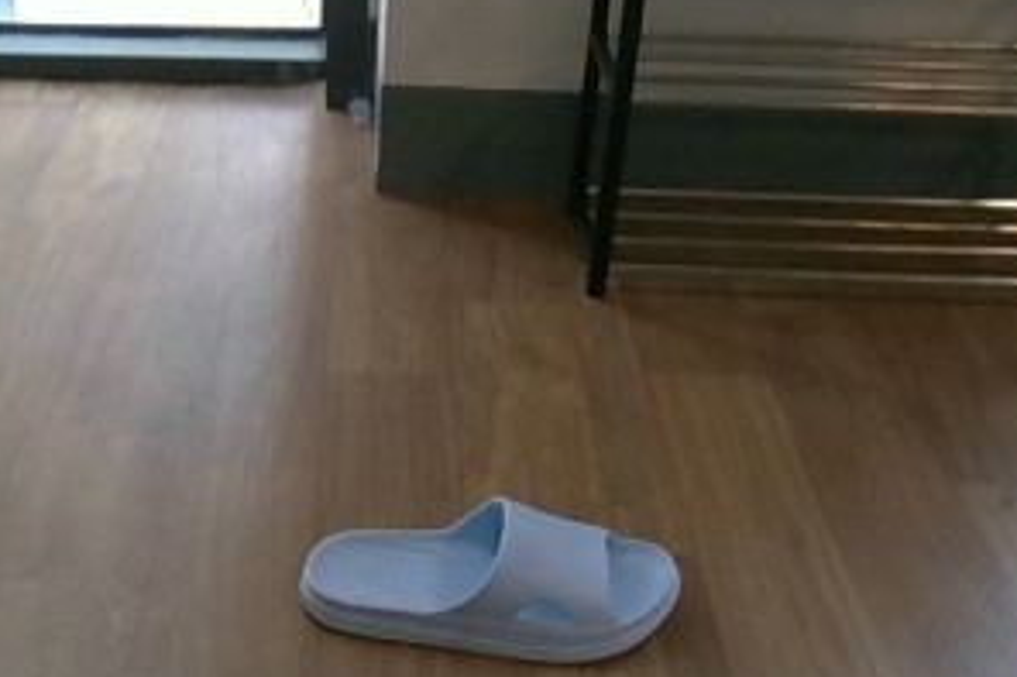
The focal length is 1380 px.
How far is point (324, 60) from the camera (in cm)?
172.5
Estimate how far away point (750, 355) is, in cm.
115.1
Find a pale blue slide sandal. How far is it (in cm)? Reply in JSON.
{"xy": [527, 582], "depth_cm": 82.2}
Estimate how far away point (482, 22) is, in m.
1.309
